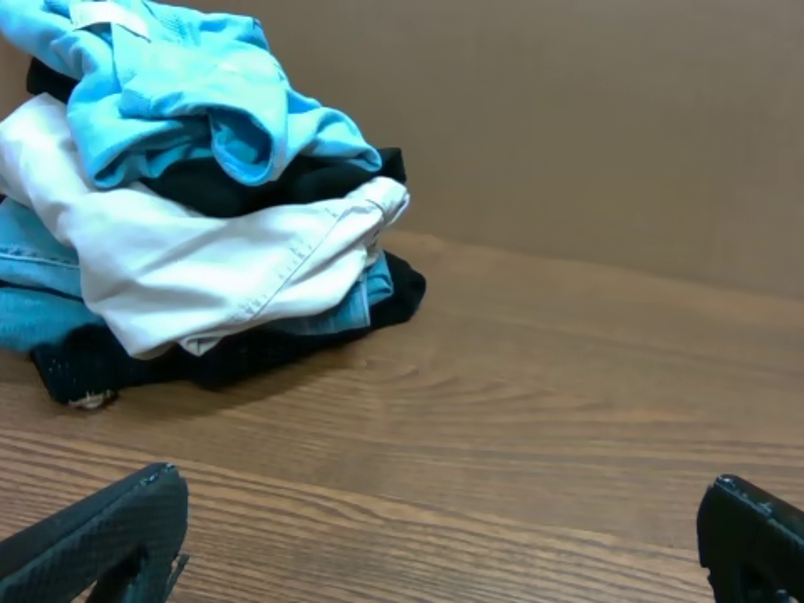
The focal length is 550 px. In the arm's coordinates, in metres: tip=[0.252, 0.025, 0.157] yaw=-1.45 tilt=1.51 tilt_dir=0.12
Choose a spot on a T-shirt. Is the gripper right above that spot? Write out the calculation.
T-shirt: at (178, 76)
Spot straight below the gripper: below the picture
Offset right in the picture ~ -0.162 m
Offset up in the picture ~ 0.275 m
Picture right, in the arm's axes = (cos(yaw), sin(yaw)) = (cos(-1.45), sin(-1.45)) = (0.121, -0.993)
Picture up, in the arm's axes = (-sin(yaw), cos(yaw)) = (0.993, 0.121)
Move = offset right * picture right + offset up * picture up = -0.162 * (0.121, -0.993) + 0.275 * (0.993, 0.121) = (0.253, 0.194) m
Goal = tip + move = (0.252, 0.025) + (0.253, 0.194) = (0.505, 0.219) m
Distance to move = sqrt(0.253**2 + 0.194**2) = 0.319 m
Lined up (within 0.02 m)? 0.319 >= 0.02, so no
